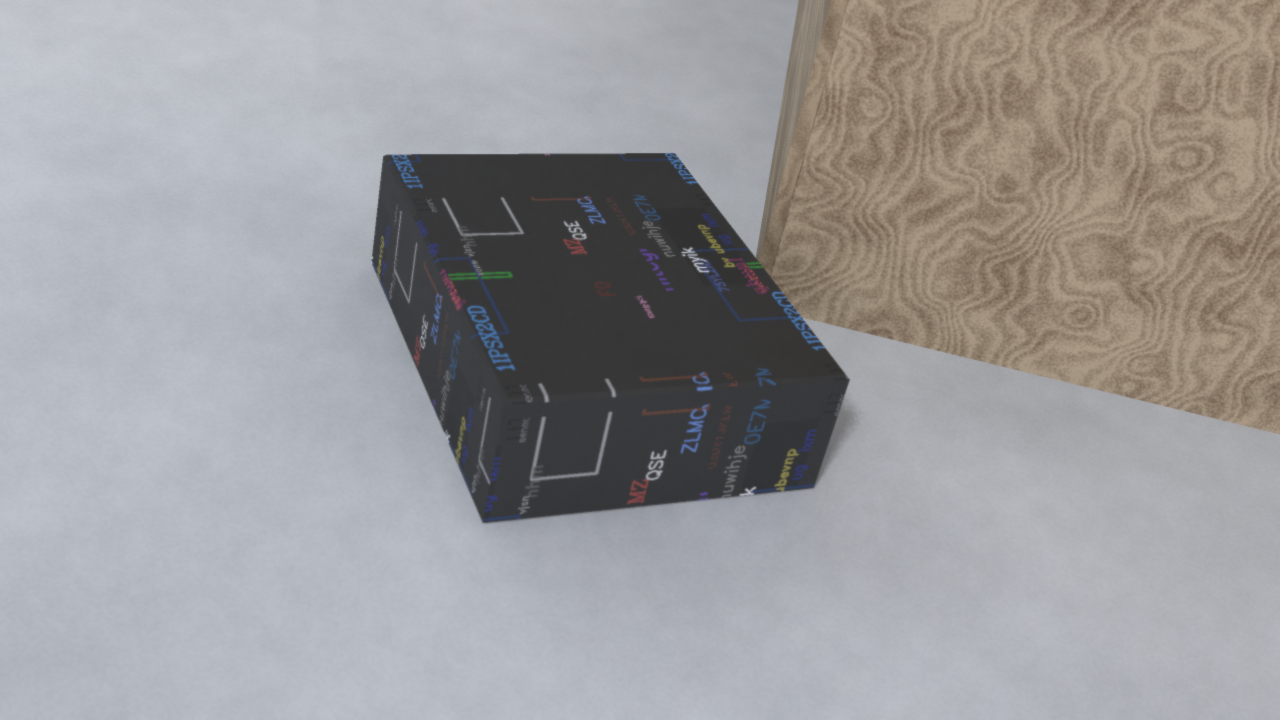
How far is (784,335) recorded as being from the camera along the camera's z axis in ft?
1.00

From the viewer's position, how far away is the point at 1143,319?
35.8cm

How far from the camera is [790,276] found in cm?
36.5

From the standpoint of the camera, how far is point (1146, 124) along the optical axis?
0.33 meters

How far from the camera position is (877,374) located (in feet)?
1.17

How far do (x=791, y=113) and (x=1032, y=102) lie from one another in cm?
7.3

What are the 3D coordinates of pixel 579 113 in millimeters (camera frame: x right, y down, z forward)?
(-17, -71, 440)

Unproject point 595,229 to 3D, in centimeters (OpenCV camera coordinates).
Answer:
(-1.0, -2.8, 32.7)

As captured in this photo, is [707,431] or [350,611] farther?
[707,431]

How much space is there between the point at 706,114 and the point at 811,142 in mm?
115

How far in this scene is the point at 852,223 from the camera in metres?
0.35

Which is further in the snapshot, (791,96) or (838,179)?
(791,96)

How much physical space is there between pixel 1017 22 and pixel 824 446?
10.0 centimetres

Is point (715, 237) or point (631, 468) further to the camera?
point (715, 237)

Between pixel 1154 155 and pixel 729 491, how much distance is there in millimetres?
123

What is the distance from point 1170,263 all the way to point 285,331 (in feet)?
0.65

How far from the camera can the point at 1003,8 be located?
32.3cm

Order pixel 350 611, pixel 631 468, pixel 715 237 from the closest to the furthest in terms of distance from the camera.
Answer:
pixel 350 611 < pixel 631 468 < pixel 715 237

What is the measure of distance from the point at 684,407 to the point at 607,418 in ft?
0.05

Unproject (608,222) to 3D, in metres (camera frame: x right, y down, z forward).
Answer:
(-0.007, -0.030, 0.330)

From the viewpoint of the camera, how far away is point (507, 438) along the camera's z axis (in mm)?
276

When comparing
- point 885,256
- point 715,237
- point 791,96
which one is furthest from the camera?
point 791,96

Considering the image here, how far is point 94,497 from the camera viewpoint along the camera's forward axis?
0.27 metres
